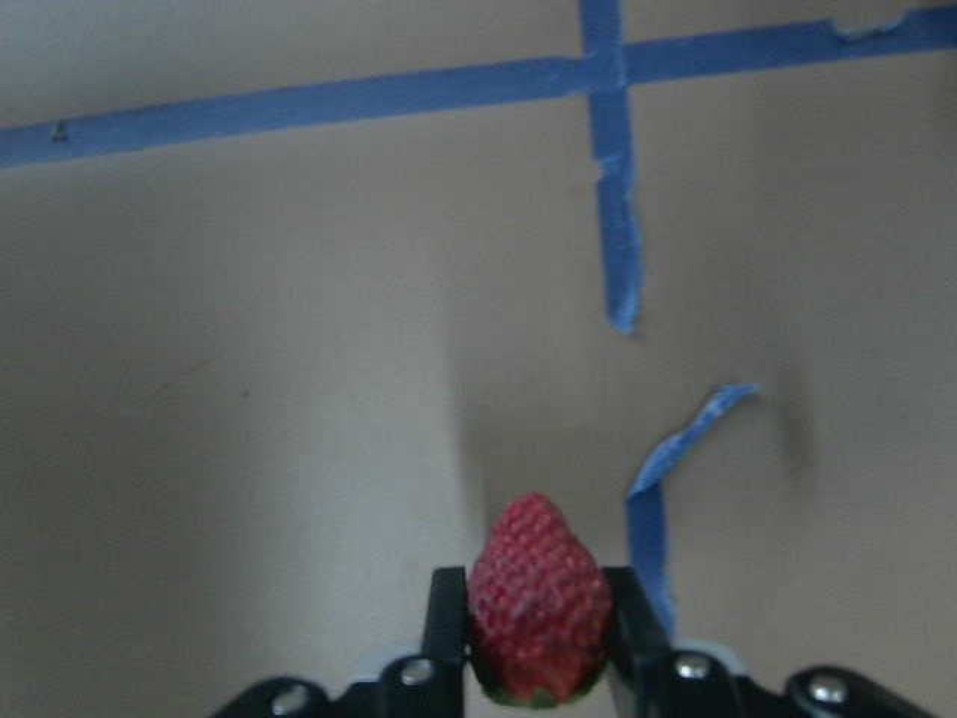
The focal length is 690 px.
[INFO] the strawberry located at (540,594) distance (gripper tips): 2.8 centimetres
